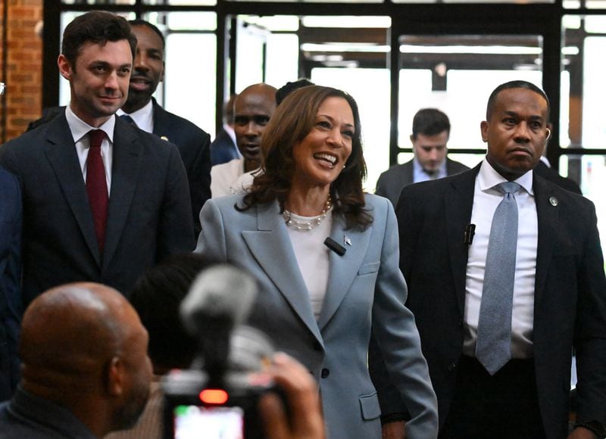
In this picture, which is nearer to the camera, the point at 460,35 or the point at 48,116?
the point at 48,116

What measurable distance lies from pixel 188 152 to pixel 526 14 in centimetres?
516

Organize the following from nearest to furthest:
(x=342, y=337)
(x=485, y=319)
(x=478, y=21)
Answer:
(x=342, y=337), (x=485, y=319), (x=478, y=21)

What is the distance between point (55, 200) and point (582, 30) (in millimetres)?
6566

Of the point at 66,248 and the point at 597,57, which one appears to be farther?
the point at 597,57

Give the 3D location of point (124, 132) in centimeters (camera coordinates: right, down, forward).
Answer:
(-62, -30, 430)

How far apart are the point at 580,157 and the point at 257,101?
4367 mm

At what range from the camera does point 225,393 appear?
1.54 metres

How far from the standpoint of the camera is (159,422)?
2.15 metres

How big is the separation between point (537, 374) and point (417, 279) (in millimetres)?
560

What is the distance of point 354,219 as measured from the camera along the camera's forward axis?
3.88 meters

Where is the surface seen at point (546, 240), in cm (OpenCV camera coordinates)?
(88, 8, 448)

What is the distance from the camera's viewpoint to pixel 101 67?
4.34m

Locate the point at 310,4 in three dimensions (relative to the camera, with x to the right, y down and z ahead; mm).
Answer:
(63, -1700, 9773)

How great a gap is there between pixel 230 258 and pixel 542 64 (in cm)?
640

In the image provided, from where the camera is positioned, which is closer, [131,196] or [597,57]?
[131,196]

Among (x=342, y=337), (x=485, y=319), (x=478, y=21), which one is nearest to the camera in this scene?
(x=342, y=337)

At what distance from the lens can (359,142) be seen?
13.3 feet

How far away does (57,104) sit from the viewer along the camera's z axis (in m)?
10.1

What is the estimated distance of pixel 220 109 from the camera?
32.3ft

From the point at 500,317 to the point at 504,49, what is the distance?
5652mm

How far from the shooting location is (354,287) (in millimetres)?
3752

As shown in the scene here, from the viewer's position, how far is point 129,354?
80.5 inches
